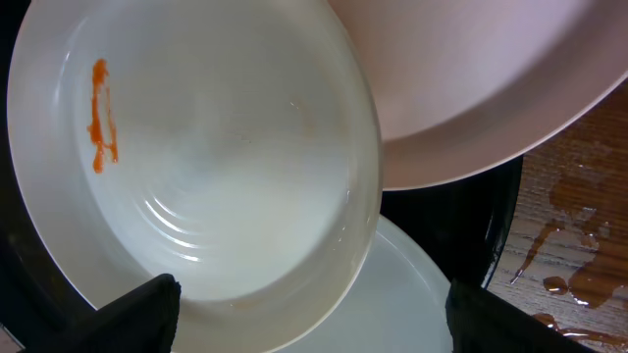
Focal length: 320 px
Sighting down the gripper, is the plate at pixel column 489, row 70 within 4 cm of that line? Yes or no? No.
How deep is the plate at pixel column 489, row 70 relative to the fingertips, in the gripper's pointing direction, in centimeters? 5.7 cm in the pointing direction.
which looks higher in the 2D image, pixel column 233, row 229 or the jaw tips In the 2D image, pixel column 233, row 229 appears higher than the jaw tips.
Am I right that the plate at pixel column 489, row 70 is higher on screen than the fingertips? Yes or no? Yes.
